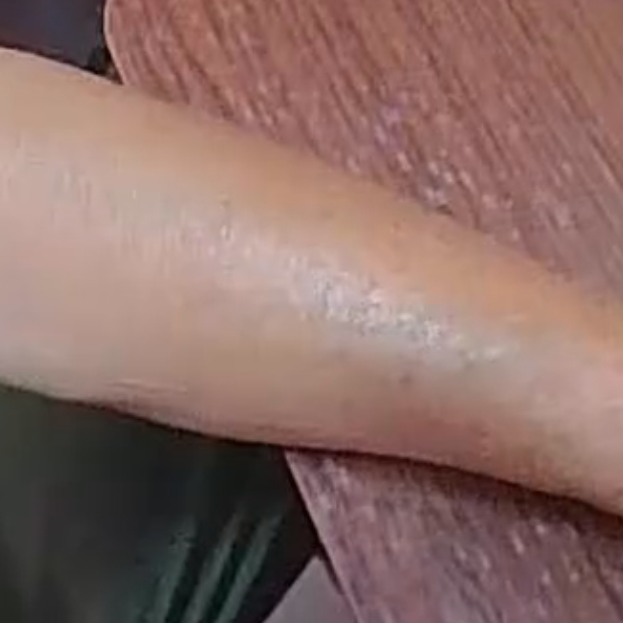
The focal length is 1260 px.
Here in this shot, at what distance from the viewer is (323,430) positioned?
26.8 cm

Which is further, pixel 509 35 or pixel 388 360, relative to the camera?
pixel 509 35

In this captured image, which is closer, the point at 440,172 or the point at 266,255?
the point at 266,255

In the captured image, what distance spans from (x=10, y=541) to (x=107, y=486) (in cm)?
3.5

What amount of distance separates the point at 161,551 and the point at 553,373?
0.208 m

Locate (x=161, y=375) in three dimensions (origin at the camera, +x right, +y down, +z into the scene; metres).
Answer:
(-0.031, 0.013, 0.266)

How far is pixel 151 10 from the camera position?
353 mm

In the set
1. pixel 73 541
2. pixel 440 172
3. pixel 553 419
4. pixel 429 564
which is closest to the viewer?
pixel 553 419

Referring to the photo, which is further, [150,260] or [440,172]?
[440,172]

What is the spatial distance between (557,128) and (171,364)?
5.11 inches

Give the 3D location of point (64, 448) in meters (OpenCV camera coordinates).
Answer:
(-0.079, 0.044, 0.415)

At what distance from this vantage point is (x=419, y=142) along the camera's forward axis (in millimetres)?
332

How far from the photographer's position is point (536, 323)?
0.803ft

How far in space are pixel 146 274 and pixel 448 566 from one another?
0.097m

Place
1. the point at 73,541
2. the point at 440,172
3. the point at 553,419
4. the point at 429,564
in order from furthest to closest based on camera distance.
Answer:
the point at 73,541
the point at 440,172
the point at 429,564
the point at 553,419

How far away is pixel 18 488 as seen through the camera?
0.414 metres

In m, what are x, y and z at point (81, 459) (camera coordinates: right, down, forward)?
(-0.074, 0.047, 0.414)

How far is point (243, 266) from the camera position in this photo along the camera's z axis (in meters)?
0.255

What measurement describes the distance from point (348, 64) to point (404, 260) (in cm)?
10.6

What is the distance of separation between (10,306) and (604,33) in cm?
17.7

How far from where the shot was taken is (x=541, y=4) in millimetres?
344

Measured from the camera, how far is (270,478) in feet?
1.352

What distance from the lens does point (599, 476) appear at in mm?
241
